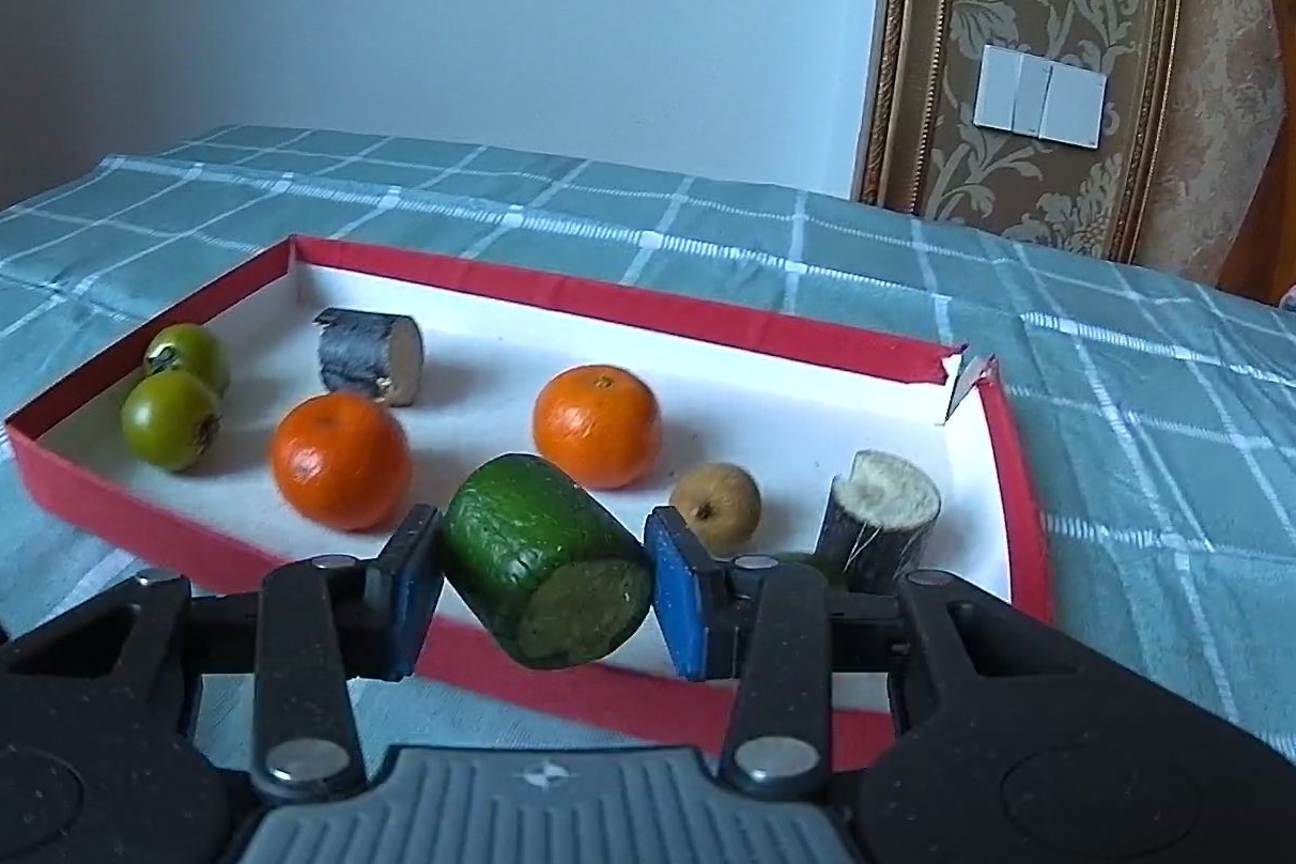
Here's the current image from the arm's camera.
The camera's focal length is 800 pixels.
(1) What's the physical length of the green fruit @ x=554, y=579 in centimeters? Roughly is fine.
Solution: The span of the green fruit @ x=554, y=579 along its longest direction is 4 cm.
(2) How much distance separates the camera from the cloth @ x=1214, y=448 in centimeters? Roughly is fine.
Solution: In this image, the depth of the cloth @ x=1214, y=448 is roughly 30 cm.
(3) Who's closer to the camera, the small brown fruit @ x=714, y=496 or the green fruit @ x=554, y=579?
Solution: In this photo, of the small brown fruit @ x=714, y=496 and the green fruit @ x=554, y=579, the one closer to the camera is the green fruit.
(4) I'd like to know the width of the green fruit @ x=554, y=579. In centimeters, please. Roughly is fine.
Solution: The real width of the green fruit @ x=554, y=579 is roughly 3 cm.
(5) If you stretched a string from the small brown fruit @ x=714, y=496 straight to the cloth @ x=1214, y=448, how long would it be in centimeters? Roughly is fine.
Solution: The Euclidean distance from the small brown fruit @ x=714, y=496 to the cloth @ x=1214, y=448 measures 30 cm.
